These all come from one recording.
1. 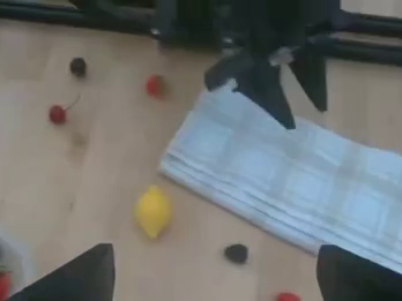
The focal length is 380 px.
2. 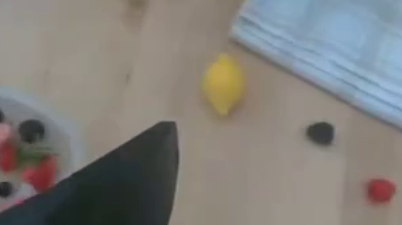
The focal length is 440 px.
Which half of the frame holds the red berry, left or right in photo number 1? Right
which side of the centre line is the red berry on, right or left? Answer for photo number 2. Right
